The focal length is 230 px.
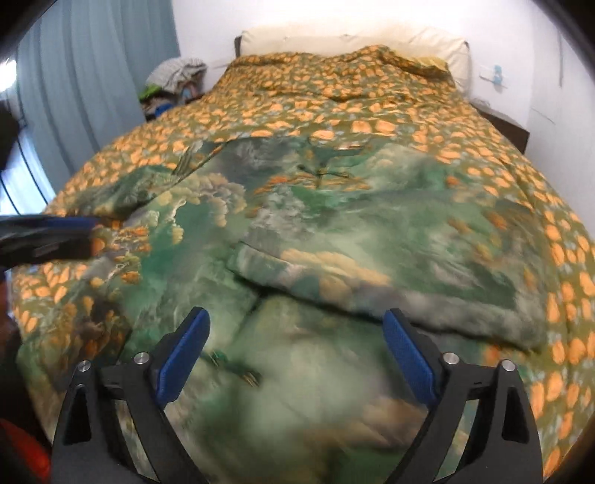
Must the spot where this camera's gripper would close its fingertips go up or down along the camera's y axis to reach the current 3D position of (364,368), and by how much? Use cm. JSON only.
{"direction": "down", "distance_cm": 4.7}

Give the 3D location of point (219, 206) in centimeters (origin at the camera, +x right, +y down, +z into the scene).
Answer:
(-10.1, -5.4, 29.2)

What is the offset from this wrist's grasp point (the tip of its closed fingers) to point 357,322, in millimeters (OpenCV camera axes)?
(46, 22, 35)

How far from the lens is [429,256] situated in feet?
0.592

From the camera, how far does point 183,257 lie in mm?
236

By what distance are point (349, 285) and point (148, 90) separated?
2.366 metres

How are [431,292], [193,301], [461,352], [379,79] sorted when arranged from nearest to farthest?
[461,352]
[431,292]
[193,301]
[379,79]

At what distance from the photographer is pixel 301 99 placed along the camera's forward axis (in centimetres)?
81.7

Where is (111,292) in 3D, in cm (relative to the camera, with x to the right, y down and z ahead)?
(-22.2, 5.5, 20.7)

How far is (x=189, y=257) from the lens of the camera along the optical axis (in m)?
0.236

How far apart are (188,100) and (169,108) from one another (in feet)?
0.739

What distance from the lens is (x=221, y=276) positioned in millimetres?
214

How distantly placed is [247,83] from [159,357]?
5.071ft

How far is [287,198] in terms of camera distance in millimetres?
257

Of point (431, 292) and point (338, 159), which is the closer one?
point (431, 292)

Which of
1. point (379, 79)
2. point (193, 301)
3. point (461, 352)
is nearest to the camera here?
point (461, 352)

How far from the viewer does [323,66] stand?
1050mm

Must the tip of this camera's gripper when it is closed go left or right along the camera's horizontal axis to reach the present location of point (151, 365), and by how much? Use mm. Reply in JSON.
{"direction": "left", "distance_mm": 55}

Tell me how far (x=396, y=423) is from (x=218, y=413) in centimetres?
12.2

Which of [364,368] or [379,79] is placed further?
[379,79]

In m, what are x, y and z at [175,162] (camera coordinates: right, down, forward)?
(-0.290, -0.205, 0.475)

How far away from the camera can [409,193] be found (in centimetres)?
24.0

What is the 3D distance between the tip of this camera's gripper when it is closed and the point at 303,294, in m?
0.056

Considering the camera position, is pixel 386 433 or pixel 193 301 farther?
pixel 193 301

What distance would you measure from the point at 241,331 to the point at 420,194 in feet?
0.777

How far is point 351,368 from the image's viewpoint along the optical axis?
0.452 feet

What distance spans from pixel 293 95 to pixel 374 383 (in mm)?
1093
